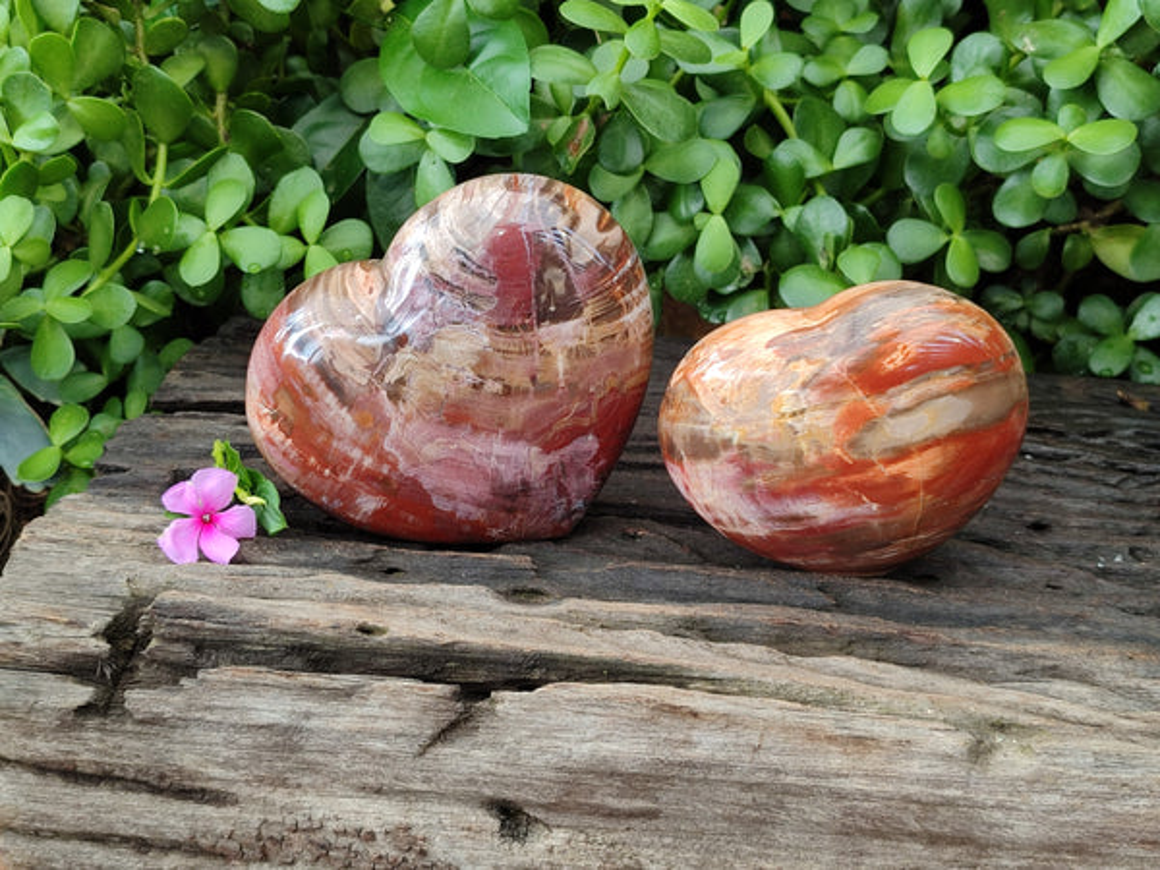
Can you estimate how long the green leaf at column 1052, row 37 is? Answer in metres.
0.026 metres
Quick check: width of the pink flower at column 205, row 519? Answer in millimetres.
30 millimetres
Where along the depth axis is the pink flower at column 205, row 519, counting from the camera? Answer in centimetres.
57.9 centimetres
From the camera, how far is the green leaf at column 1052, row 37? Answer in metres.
0.658 metres
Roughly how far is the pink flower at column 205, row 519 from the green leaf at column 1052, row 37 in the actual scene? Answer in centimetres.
32.4 centimetres
